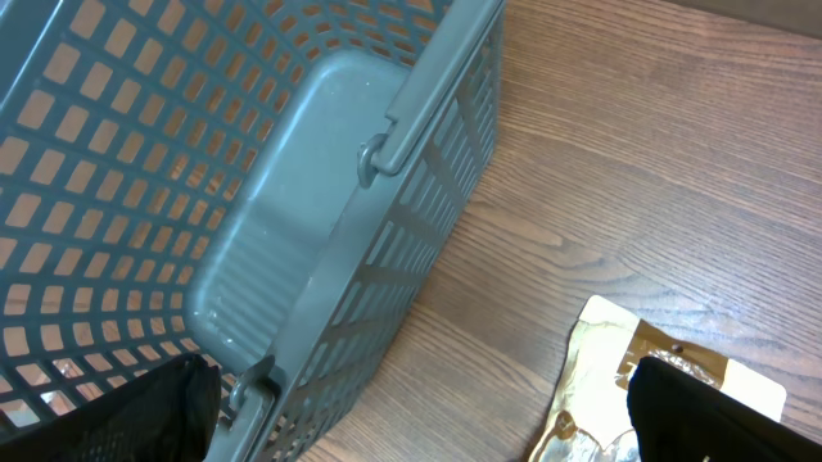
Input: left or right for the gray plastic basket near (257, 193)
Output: Confirmed: left.
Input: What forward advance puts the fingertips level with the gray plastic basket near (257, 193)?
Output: That'd be 373 millimetres.
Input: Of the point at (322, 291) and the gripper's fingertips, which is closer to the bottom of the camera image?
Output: The gripper's fingertips are nearer the bottom of the camera image than the point at (322, 291).
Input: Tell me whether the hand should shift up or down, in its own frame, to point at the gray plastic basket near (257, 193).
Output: It's down.
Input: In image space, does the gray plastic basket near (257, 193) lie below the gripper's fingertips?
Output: No.
